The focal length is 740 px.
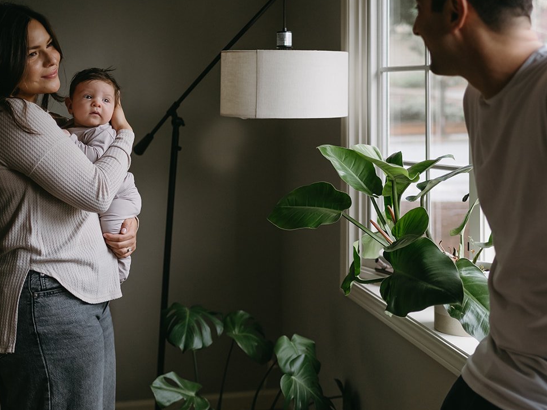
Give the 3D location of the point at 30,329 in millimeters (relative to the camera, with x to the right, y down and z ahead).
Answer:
(-630, 323, 1952)

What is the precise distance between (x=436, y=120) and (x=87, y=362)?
1.34m

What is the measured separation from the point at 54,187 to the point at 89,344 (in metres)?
0.44

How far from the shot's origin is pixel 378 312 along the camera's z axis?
2545mm

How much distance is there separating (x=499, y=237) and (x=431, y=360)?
1.00 meters

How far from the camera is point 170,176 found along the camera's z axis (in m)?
3.38

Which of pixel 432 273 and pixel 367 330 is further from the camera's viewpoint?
pixel 367 330

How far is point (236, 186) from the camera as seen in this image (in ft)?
12.8

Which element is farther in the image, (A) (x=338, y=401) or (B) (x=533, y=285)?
(A) (x=338, y=401)

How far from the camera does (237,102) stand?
2.62 metres

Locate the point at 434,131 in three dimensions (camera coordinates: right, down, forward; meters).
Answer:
(0.54, -0.25, 2.48)

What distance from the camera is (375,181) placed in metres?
2.14

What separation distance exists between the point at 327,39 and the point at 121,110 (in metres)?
1.13

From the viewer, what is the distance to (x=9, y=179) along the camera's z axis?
1.95 metres

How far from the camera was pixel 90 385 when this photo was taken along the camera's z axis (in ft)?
6.65

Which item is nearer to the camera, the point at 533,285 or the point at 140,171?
the point at 533,285

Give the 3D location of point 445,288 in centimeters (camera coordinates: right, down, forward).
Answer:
(40, 20, 173)

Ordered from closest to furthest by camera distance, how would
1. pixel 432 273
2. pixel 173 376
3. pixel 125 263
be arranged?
pixel 432 273 < pixel 125 263 < pixel 173 376

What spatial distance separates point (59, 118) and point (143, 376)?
193 centimetres

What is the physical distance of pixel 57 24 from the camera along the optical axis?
362cm

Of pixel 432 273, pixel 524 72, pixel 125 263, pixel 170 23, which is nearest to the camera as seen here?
pixel 524 72

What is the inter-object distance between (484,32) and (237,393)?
3159mm

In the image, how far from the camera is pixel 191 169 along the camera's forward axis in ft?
12.6
